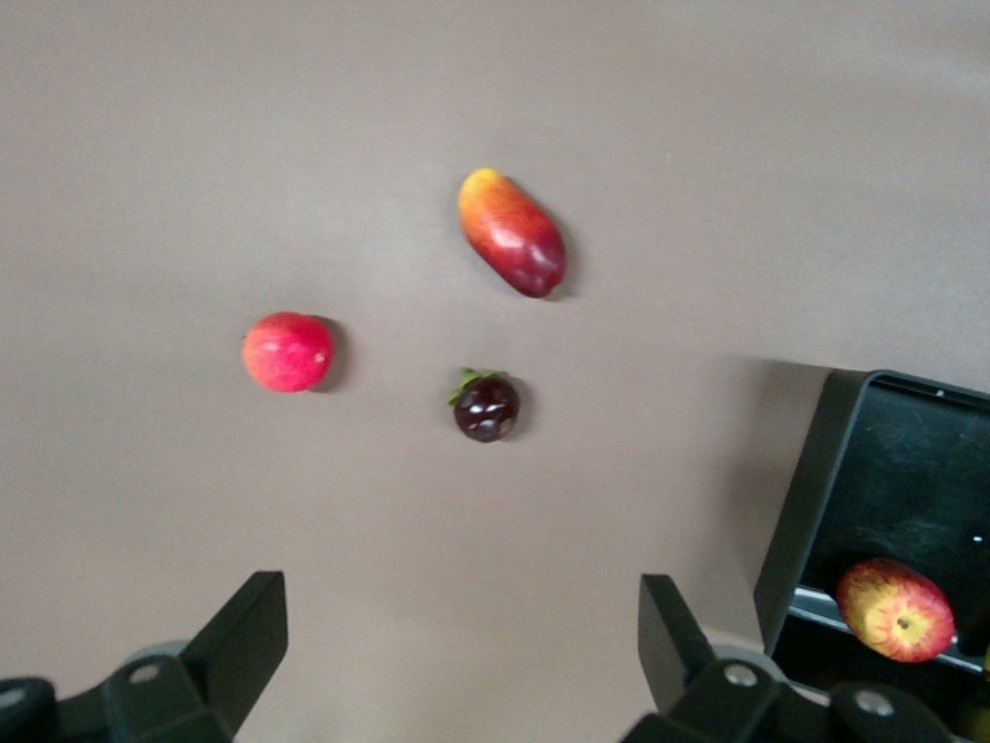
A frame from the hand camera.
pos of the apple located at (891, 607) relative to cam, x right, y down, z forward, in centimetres [29.8, 17.5, 45.2]
